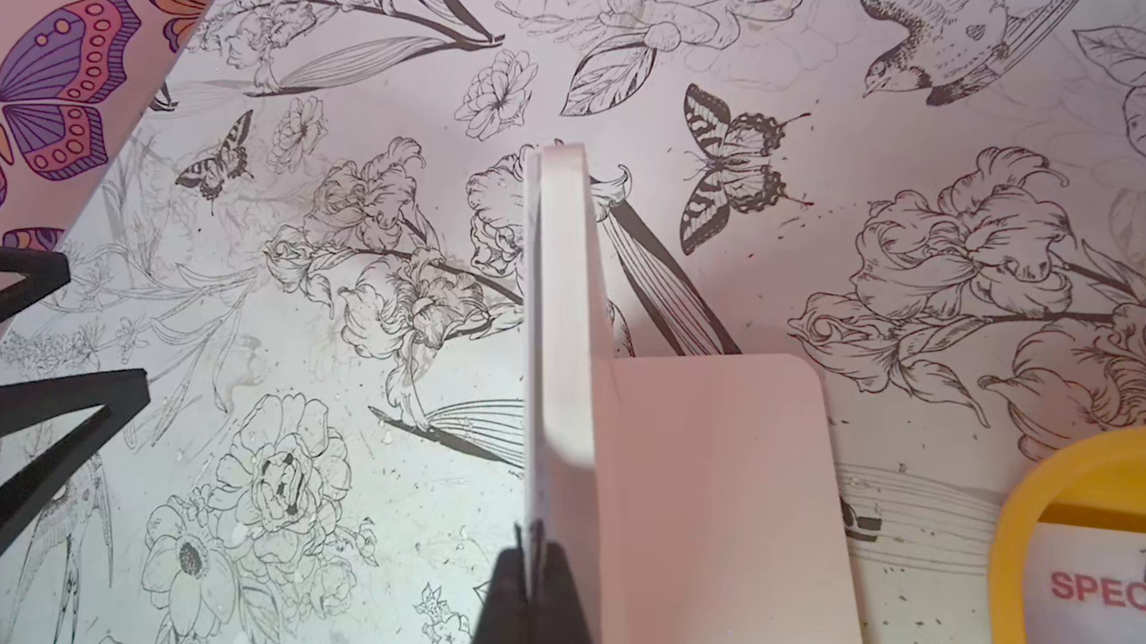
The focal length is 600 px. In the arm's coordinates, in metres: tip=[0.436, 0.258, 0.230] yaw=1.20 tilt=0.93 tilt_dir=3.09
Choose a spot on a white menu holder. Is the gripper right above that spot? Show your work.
White menu holder: pixel (752, 554)
Where the gripper would land: (709, 544)
Gap right in the image ≈ 0.019 m
Gap up in the image ≈ -0.004 m
Image right, in the arm's axes = (cos(yaw), sin(yaw)) = (cos(1.20), sin(1.20)) = (0.362, 0.932)
Image up, in the arm's axes = (-sin(yaw), cos(yaw)) = (-0.932, 0.362)
Move = gap right · image right + gap up · image up = 0.019 · (0.362, 0.932) + (-0.004) · (-0.932, 0.362) = (0.011, 0.016) m
Target = tip + move = (0.436, 0.258) + (0.011, 0.016) = (0.447, 0.274) m
Length of the move = √(0.011² + 0.016²) = 0.019 m
Lined up (within 0.02 m)? 0.019 < 0.02, so yes
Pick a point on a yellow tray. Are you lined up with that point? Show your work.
Yellow tray: pixel (1131, 484)
Where the gripper would land: (709, 544)
Gap right in the image ≈ 0.146 m
Gap up in the image ≈ 0.021 m
Image right, in the arm's axes = (cos(yaw), sin(yaw)) = (cos(1.20), sin(1.20)) = (0.362, 0.932)
Image up, in the arm's axes = (-sin(yaw), cos(yaw)) = (-0.932, 0.362)
Move = gap right · image right + gap up · image up = 0.146 · (0.362, 0.932) + 0.021 · (-0.932, 0.362) = (0.033, 0.144) m
Target = tip + move = (0.436, 0.258) + (0.033, 0.144) = (0.469, 0.402) m
Length of the move = √(0.033² + 0.144²) = 0.148 m
Lined up (within 0.02 m)? 0.148 ≥ 0.02, so no
